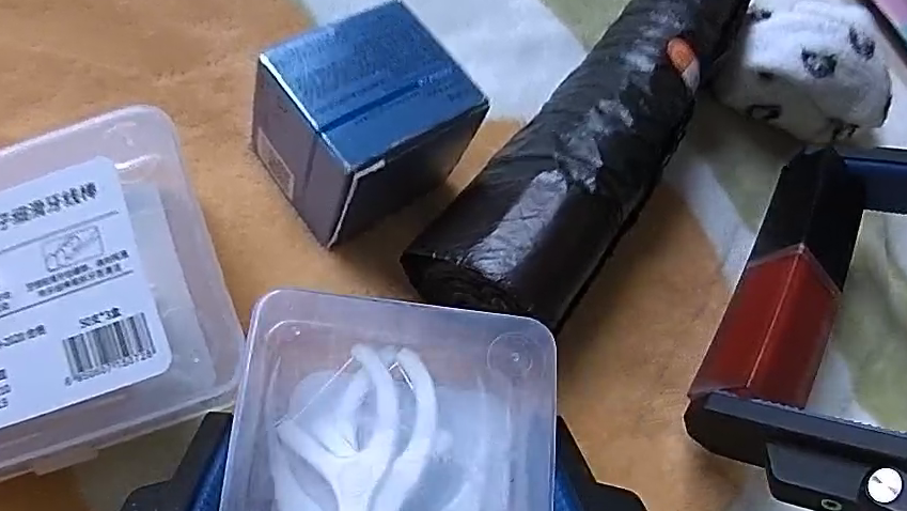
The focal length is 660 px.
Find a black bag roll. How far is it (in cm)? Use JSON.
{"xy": [579, 167], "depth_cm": 13.4}
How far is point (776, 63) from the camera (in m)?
0.163
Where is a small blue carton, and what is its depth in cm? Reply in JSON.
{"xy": [365, 111], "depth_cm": 12.5}
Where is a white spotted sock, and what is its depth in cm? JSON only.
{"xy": [813, 80], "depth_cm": 16.3}
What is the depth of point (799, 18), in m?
0.166
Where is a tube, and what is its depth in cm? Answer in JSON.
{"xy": [776, 282], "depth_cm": 13.6}
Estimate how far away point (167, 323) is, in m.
0.107
